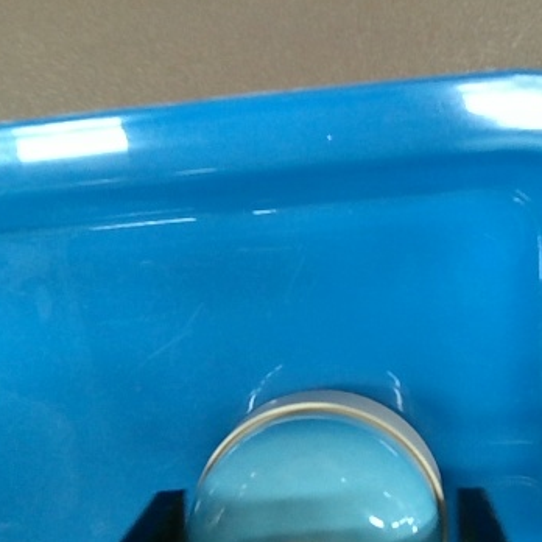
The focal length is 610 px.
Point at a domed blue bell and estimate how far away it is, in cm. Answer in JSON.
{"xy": [320, 541], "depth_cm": 12.1}
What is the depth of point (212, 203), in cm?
14.1
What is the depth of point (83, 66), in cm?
14.3
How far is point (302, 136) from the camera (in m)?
0.109
